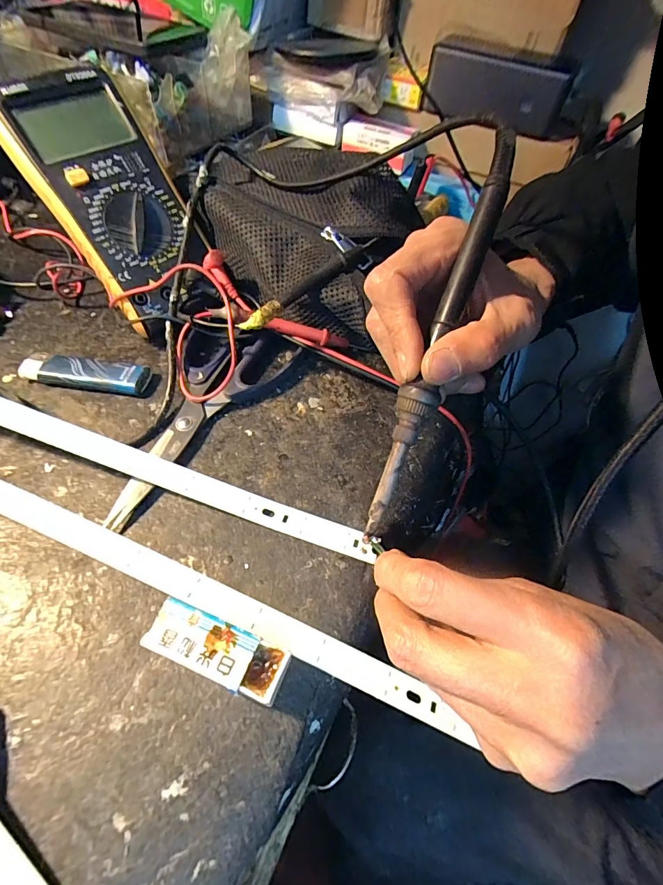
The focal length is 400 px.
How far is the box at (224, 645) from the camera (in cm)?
17.6
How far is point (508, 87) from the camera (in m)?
0.353
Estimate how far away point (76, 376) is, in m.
0.264
